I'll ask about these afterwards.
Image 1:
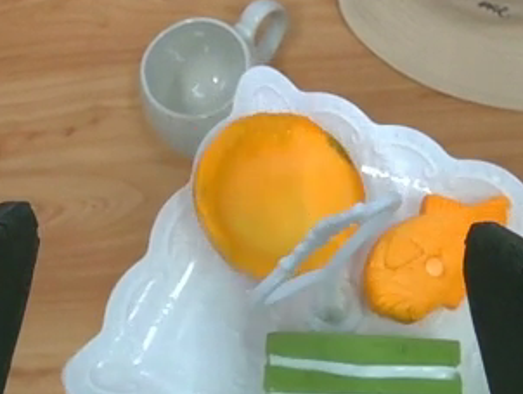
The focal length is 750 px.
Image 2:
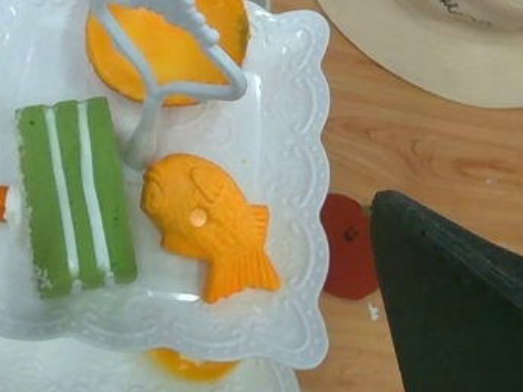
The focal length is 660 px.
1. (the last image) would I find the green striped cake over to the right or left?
Left.
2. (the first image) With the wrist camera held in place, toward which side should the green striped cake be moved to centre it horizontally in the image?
Left.
